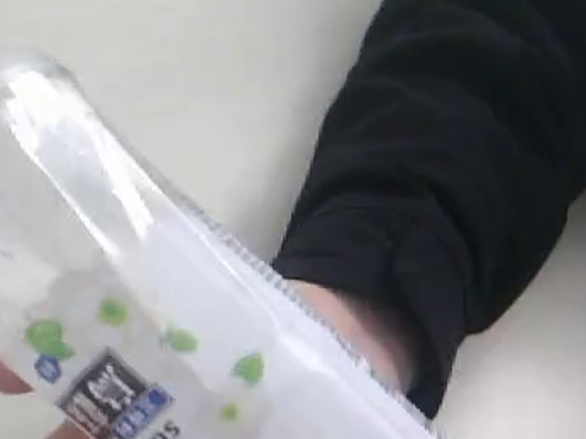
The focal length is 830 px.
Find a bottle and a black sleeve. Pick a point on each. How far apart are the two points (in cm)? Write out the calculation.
Bottle: pixel (131, 311), depth ≈ 15.8 cm
Black sleeve: pixel (481, 107), depth ≈ 40.4 cm
Gap in the image plane ≈ 14.0 cm
Depth gap = 40.4 - 15.8 = 24.6 cm
Straight-line distance = √(gap in the image plane² + depth gap²) = √(14.0² + 24.6²) = 28.3 cm
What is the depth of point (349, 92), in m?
0.413
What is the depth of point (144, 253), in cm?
15.8
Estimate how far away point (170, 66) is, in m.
0.441
